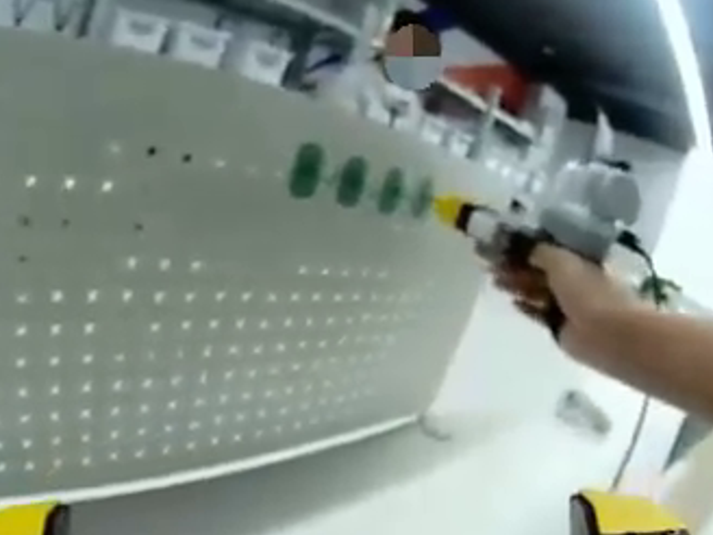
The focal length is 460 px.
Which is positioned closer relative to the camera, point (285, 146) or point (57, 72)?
point (57, 72)

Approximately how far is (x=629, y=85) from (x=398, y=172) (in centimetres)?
463.2

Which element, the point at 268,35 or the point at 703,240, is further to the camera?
the point at 703,240

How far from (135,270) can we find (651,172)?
17.949 ft

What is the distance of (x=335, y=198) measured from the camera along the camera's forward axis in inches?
15.58

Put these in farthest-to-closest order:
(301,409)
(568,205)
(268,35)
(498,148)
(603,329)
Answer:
(498,148) → (268,35) → (301,409) → (568,205) → (603,329)

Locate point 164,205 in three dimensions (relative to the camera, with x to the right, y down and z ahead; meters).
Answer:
(-0.130, -0.043, 0.294)

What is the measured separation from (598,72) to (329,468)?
4605 mm

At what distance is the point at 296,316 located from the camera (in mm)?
420

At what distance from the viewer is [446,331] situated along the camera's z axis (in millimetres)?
619

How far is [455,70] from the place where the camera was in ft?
12.848

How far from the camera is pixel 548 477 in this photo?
59.7 cm

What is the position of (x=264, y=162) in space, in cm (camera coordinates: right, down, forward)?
(-6.8, -7.9, 33.4)

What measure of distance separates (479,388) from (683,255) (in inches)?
182.96

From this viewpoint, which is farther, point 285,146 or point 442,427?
point 442,427

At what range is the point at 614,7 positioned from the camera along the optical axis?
2651 mm

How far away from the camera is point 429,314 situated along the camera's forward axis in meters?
0.570

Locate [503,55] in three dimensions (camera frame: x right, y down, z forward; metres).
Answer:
(1.482, -2.095, 4.084)

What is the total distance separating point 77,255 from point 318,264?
210 millimetres

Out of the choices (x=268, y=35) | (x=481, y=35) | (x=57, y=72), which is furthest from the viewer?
(x=481, y=35)

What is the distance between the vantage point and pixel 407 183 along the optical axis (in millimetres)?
451

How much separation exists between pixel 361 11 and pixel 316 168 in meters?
2.955

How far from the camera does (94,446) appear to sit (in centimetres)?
31.9
